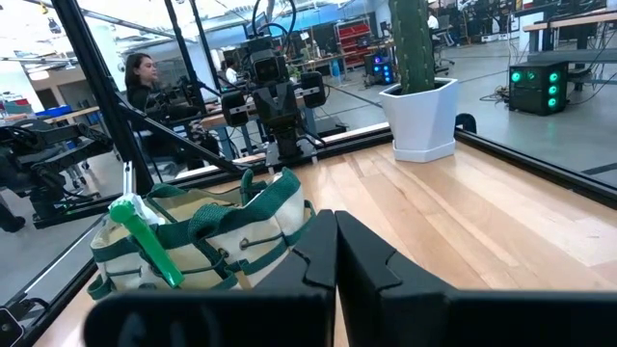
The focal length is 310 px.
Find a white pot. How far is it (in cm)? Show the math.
Position in the image: (420, 114)
Edge pixels: (391, 126), (455, 116)
Size in the image = sqrt((455 - 391)^2 + (126 - 116)^2) = 65 px
Actual size ≈ 11.9 cm
Depth = focal length * actual size / size in the image = 310 * 11.9 / 65 = 56.8 cm
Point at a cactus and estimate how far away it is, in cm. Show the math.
Position in the image: (415, 81)
Edge pixels: (396, 47), (431, 43)
Size in the image = sqrt((431 - 396)^2 + (47 - 43)^2) = 35 px
Actual size ≈ 6.2 cm
Depth = focal length * actual size / size in the image = 310 * 6.2 / 35 = 54.9 cm
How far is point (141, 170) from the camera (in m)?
0.73
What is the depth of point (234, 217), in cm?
23.7
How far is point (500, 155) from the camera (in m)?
0.55
